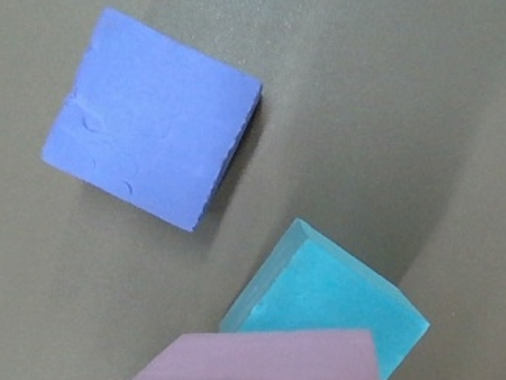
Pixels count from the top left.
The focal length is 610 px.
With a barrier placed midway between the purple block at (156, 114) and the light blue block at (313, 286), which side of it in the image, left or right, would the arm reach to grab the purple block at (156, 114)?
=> left
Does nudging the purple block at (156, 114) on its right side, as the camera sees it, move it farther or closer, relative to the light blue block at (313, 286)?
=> farther
